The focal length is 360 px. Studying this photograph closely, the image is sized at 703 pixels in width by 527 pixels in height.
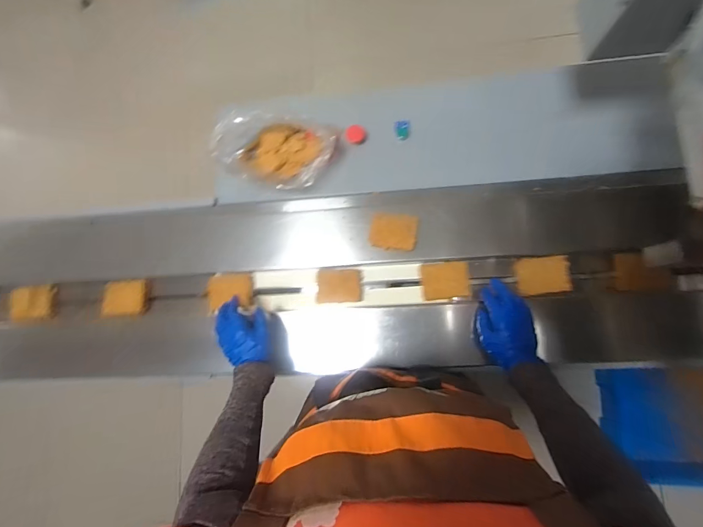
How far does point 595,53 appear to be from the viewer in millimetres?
519

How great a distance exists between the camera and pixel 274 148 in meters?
0.772

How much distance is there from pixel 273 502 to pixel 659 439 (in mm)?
1300

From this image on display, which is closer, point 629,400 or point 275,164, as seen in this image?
point 275,164

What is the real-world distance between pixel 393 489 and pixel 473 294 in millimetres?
529

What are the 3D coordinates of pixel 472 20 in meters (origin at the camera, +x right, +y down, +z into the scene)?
(0.580, -1.170, 1.737)

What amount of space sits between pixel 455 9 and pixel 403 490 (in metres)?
2.096

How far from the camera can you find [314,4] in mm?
1871

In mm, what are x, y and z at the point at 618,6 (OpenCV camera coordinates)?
(347, -333, 469)

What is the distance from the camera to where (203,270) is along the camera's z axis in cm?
86.9

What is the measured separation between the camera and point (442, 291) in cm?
70.6

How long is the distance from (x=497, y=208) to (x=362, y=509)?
3.270ft

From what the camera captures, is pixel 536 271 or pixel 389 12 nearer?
pixel 536 271

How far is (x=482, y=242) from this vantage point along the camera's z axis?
3.932 ft

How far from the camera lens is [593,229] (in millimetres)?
1009

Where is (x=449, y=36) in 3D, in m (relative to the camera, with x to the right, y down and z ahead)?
(0.495, -1.152, 1.830)

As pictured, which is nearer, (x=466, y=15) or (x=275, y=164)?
(x=275, y=164)

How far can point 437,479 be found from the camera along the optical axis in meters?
0.287

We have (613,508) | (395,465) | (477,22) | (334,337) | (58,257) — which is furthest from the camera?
(477,22)

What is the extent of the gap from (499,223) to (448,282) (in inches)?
20.33

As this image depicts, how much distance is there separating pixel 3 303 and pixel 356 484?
91.9 centimetres

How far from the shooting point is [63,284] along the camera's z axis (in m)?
0.874

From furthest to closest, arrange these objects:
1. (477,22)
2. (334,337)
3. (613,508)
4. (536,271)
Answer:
1. (477,22)
2. (334,337)
3. (536,271)
4. (613,508)
